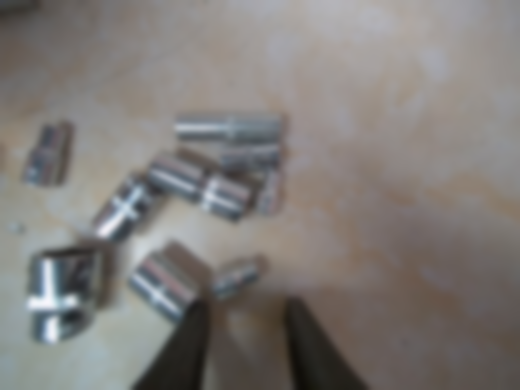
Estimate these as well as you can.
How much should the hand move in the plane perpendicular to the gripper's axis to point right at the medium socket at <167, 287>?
Slide 1.3 inches left and 0.5 inches up.
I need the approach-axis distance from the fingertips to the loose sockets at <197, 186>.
Around 0.8 inches to go.
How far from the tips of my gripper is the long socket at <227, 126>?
It's 3.1 inches.
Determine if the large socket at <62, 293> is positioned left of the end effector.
Yes
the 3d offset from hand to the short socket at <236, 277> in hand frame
0.2 inches left, 0.6 inches up and 0.3 inches forward in the gripper frame.
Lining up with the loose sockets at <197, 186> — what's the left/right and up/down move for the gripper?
That's 0.8 inches left and 1.9 inches up.
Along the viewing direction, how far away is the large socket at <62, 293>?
3.3 inches, roughly.
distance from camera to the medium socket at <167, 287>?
Its depth is about 3.6 inches.
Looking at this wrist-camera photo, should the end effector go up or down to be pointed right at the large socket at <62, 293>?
It has to go up to point at the large socket at <62, 293>.
